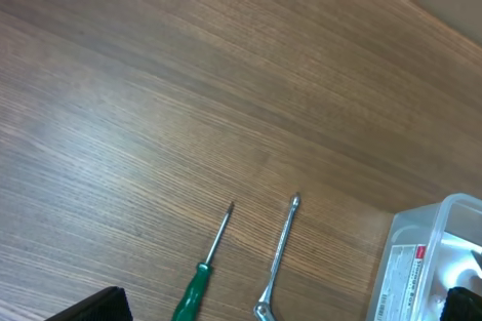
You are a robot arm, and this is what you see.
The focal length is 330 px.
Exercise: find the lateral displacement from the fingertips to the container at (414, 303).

right by 4.2 in

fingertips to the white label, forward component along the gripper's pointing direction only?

6.0 in

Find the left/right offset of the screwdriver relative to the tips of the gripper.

left by 3.8 in

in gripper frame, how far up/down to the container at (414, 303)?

down by 5.4 in

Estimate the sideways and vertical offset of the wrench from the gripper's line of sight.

left by 1.0 in, down by 7.1 in

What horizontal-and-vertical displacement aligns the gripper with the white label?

right by 3.8 in, down by 6.7 in

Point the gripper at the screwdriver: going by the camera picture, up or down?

down

